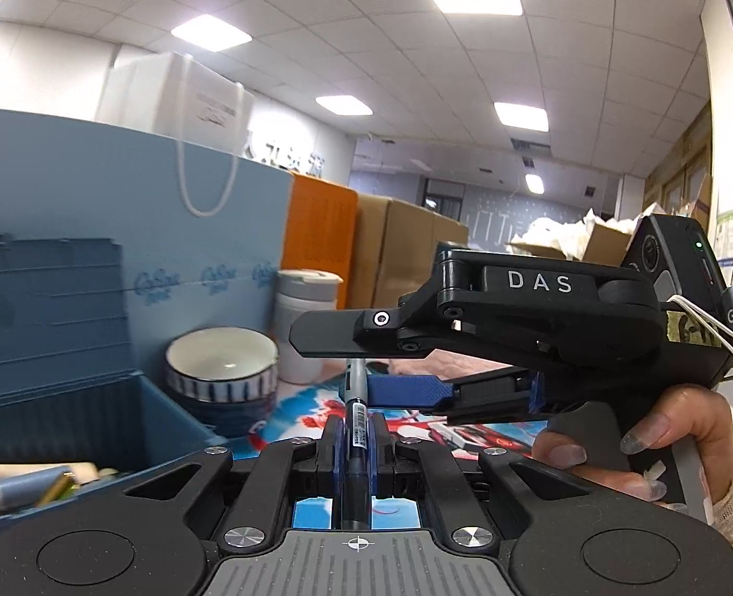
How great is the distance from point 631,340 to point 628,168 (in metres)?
5.525

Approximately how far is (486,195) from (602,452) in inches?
247.36

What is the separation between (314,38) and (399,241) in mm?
3167

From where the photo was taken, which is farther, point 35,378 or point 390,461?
point 35,378

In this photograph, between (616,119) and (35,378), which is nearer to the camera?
(35,378)

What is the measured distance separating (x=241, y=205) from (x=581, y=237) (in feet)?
5.738

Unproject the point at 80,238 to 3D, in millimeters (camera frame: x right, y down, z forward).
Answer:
(-217, -50, 236)

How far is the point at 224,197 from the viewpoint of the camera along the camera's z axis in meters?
0.379

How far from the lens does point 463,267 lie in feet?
0.338

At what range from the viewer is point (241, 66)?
11.852 feet

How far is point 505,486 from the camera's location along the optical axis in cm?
7.3

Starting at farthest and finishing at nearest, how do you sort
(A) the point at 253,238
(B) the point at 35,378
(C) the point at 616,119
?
(C) the point at 616,119
(A) the point at 253,238
(B) the point at 35,378

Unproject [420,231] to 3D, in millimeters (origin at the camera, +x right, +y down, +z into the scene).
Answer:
(108, -132, 768)

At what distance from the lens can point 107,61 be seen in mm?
2679

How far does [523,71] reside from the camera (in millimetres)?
2755

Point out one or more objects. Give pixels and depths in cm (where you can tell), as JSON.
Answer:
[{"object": "storage box", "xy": [72, 412], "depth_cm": 19.5}, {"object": "pen", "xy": [358, 428]}]

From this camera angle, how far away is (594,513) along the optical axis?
57mm

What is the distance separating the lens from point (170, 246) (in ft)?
1.078
